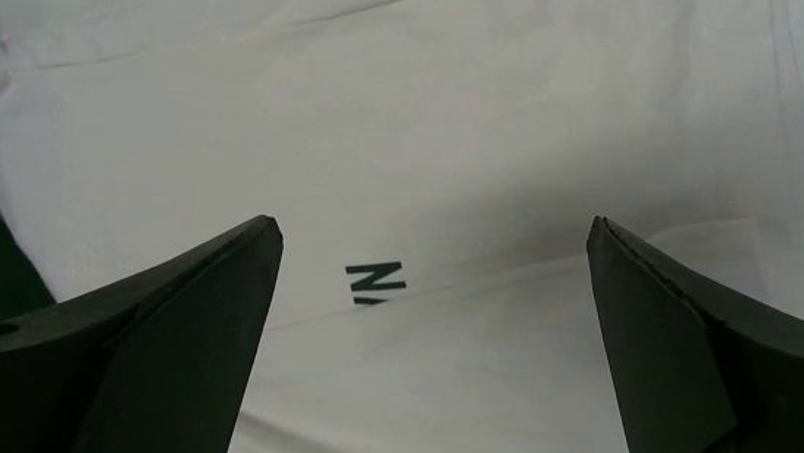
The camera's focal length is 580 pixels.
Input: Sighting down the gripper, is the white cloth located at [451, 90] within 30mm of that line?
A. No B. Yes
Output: A
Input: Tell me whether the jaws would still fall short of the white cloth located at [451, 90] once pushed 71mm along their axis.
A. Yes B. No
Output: A
